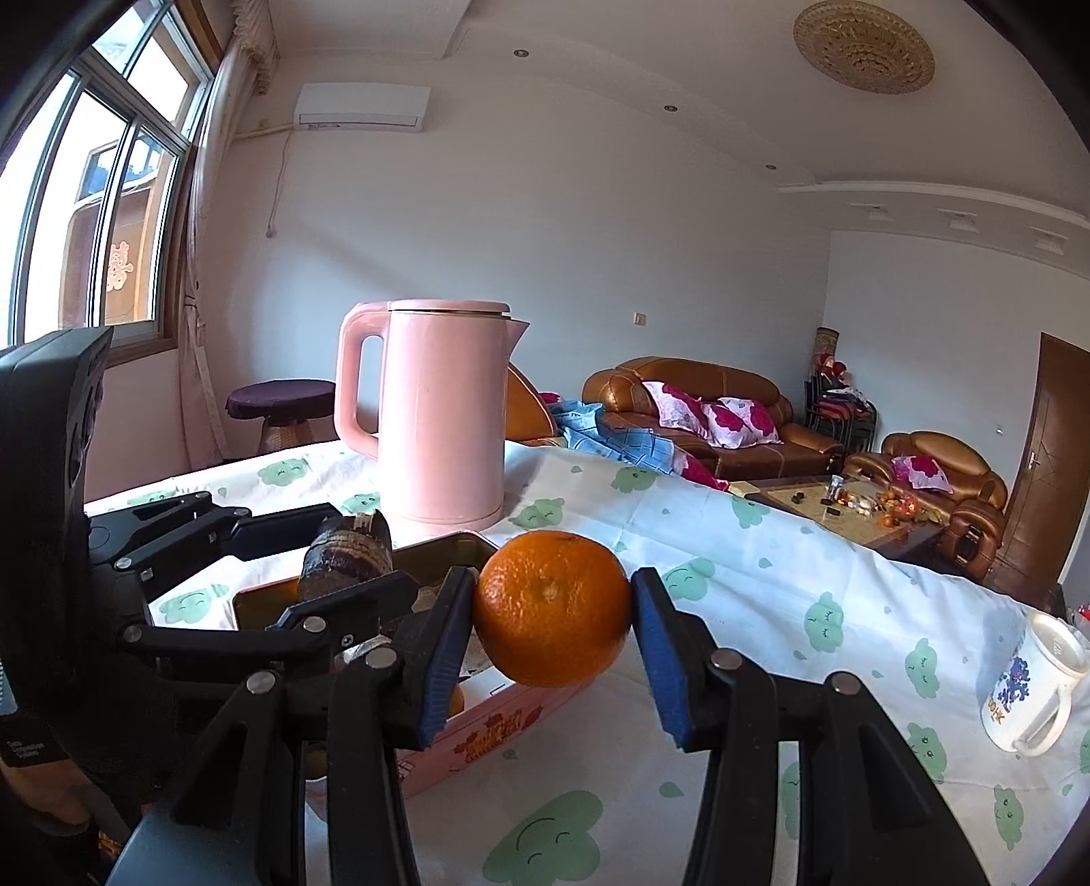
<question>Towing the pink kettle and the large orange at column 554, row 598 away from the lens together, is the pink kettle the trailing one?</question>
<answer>no</answer>
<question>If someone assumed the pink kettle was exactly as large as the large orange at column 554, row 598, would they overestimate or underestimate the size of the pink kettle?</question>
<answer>underestimate</answer>
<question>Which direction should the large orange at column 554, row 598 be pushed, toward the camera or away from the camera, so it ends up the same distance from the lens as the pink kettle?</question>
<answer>away from the camera</answer>
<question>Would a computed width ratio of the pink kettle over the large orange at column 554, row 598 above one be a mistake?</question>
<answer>no</answer>
